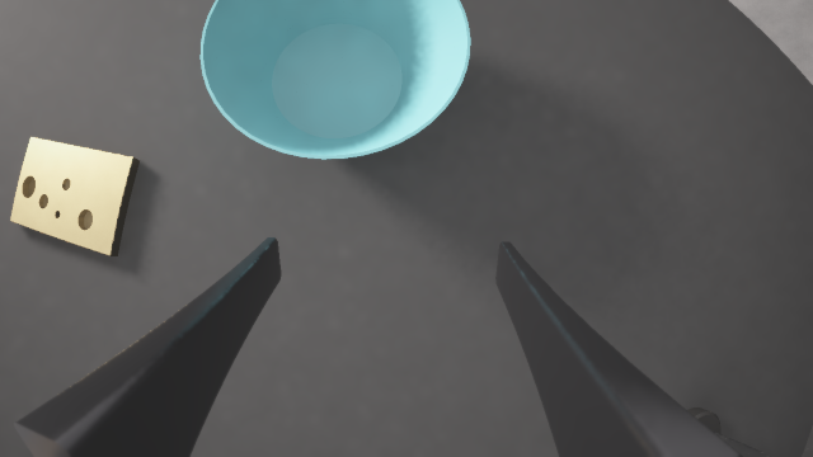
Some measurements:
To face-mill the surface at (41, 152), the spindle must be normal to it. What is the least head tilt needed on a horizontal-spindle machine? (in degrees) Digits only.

90

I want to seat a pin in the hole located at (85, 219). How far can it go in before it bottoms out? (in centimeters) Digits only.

0.8

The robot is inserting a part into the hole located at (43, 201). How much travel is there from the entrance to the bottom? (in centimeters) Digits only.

0.6

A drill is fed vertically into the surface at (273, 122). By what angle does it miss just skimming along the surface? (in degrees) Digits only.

28

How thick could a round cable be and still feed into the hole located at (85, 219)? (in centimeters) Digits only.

1.6

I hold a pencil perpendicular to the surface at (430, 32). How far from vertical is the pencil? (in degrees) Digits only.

65

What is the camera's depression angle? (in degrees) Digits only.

81

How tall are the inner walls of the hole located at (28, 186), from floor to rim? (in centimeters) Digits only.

0.9

